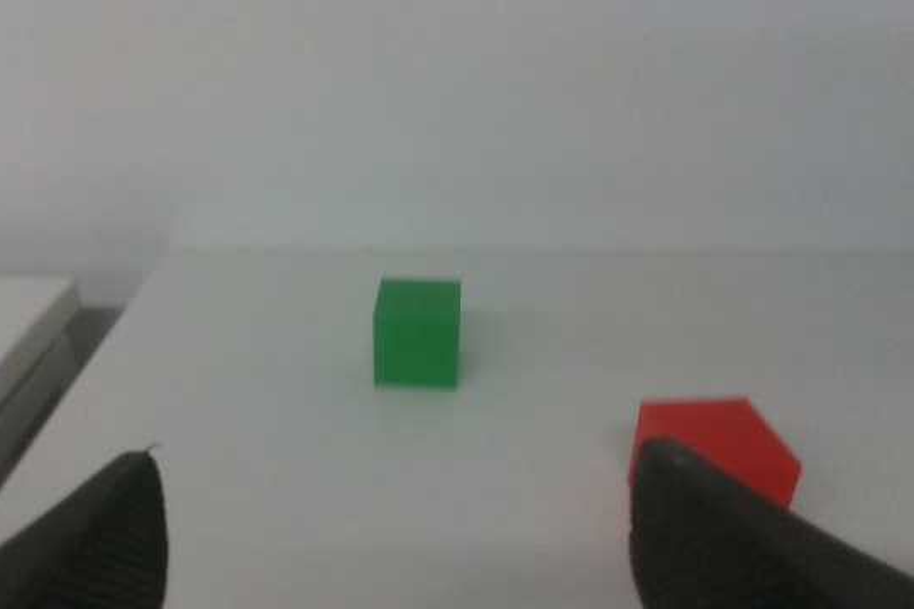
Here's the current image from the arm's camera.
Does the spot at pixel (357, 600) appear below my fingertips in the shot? yes
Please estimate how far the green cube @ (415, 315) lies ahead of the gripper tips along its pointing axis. about 12.7 inches
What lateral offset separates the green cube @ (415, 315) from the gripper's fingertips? right by 0.9 inches
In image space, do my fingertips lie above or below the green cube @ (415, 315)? below
